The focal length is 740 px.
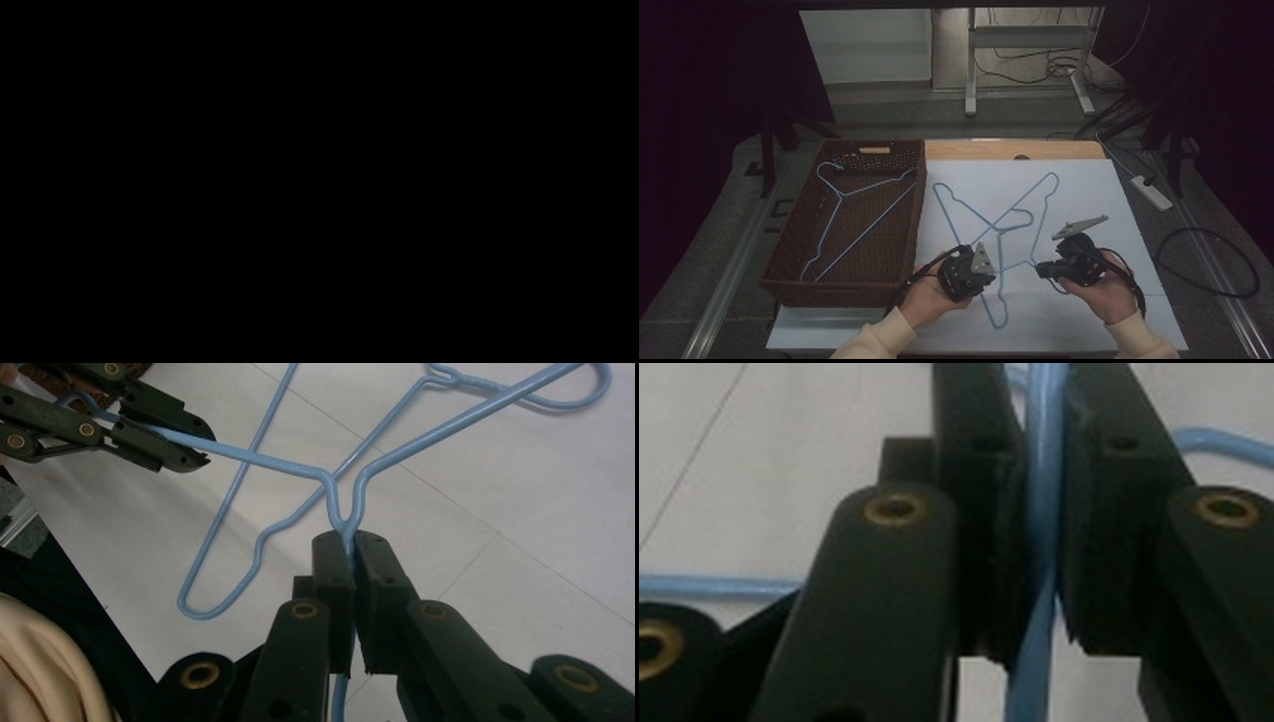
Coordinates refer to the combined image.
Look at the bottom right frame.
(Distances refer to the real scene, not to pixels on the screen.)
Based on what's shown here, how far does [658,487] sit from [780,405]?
0.114 ft

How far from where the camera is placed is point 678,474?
17.7 cm

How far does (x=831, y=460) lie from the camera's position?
0.569 feet

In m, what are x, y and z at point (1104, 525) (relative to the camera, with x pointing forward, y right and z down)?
(0.085, 0.017, -0.002)

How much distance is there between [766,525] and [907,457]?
8.4 cm

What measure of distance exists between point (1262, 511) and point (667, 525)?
0.139m

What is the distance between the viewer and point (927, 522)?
0.255ft

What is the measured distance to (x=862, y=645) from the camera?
0.062 m

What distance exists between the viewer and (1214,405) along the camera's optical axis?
0.544 ft

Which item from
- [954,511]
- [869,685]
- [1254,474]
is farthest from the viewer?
[1254,474]

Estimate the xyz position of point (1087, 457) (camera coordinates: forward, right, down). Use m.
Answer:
(0.085, 0.015, -0.010)

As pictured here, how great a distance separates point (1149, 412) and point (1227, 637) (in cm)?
3.6

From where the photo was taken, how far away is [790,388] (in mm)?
178

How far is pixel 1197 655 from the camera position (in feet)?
0.245

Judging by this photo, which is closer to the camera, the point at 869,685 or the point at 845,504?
the point at 869,685

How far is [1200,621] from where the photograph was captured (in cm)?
6.9

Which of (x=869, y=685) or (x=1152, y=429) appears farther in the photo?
(x=1152, y=429)

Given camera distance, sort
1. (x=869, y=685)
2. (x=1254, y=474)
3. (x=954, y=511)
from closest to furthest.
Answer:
(x=869, y=685), (x=954, y=511), (x=1254, y=474)

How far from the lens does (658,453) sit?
0.179m

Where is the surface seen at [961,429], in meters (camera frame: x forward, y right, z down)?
(0.090, 0.001, -0.014)

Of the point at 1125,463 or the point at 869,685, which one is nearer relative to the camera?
the point at 869,685

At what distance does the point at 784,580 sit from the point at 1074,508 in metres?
0.095
